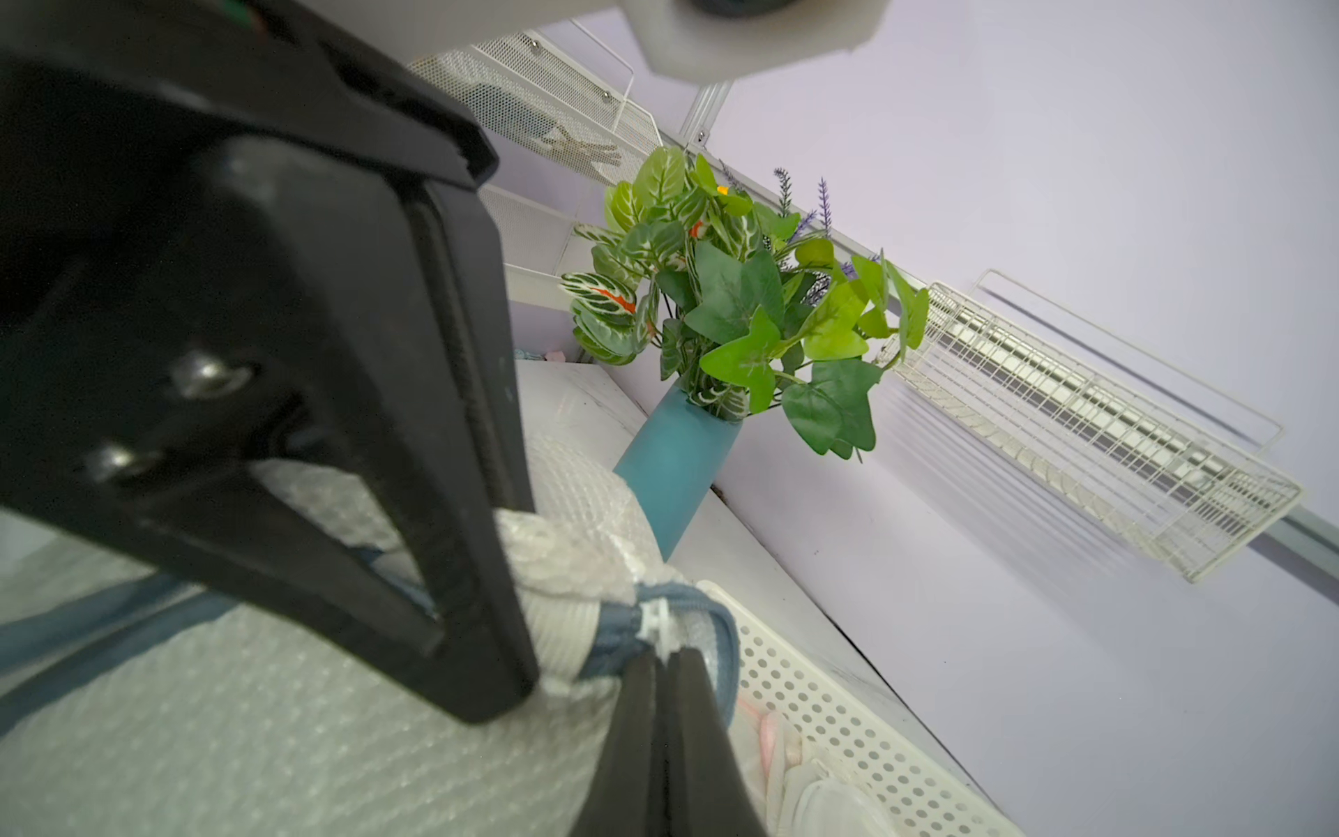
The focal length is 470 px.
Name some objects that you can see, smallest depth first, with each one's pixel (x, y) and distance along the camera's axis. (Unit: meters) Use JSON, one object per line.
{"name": "green artificial plant", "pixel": [752, 312], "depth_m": 0.295}
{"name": "teal vase", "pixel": [676, 457], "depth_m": 0.412}
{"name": "white perforated plastic basket", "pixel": [922, 798], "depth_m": 0.414}
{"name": "white wire basket", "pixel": [1185, 496], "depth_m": 0.423}

